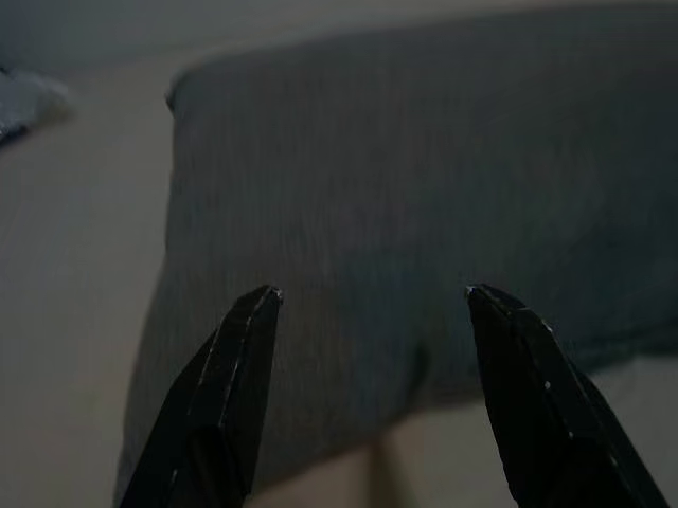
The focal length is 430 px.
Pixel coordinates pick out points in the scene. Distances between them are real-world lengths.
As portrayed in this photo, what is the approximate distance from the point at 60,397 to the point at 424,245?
197mm

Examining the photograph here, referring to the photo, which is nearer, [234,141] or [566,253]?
[566,253]

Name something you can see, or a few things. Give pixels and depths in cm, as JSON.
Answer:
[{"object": "pillow", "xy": [424, 213], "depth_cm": 15.8}]

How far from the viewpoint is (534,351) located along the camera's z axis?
7.8 centimetres

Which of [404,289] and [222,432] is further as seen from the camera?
[404,289]

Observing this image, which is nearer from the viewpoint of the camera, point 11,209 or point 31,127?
point 11,209

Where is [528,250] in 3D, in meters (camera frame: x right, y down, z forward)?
(0.066, -0.002, 0.153)

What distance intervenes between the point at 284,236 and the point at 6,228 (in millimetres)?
306

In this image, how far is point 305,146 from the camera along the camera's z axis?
0.608ft

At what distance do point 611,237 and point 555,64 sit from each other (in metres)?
0.094

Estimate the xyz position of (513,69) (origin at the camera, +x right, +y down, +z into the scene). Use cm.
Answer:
(7.8, -8.6, 19.7)

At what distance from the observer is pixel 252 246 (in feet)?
0.553

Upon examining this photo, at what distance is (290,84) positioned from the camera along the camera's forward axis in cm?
21.2

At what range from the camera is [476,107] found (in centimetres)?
18.1

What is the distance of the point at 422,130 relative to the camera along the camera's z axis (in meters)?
0.177

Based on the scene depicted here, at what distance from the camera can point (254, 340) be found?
8.6 centimetres

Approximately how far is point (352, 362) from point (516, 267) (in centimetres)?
6.7

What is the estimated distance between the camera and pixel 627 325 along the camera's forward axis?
16.0cm
